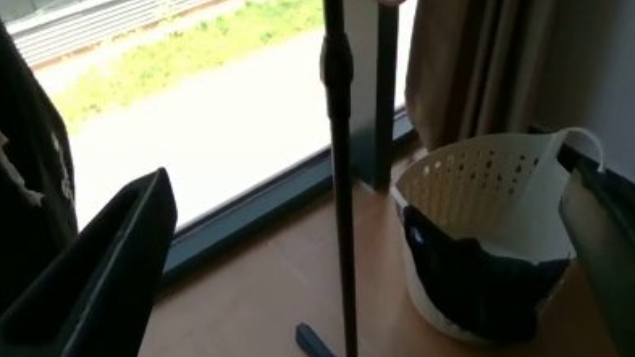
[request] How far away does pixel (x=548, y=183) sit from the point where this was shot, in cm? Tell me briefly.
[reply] The distance between the lens and pixel (x=548, y=183) is 113.5 centimetres.
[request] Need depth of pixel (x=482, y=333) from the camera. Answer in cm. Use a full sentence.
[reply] Seen from the camera, pixel (x=482, y=333) lies at a depth of 99.4 centimetres.
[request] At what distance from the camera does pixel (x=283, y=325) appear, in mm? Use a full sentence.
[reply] From where the picture was taken, pixel (x=283, y=325) is about 1131 millimetres away.
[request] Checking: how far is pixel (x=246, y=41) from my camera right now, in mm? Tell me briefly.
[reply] The distance between the lens and pixel (x=246, y=41) is 1257 millimetres.
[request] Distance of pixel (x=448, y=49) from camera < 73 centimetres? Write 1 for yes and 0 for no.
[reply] 0
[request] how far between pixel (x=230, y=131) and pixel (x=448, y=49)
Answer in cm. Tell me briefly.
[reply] The estimated distance from pixel (x=448, y=49) to pixel (x=230, y=131) is 57.7 centimetres.
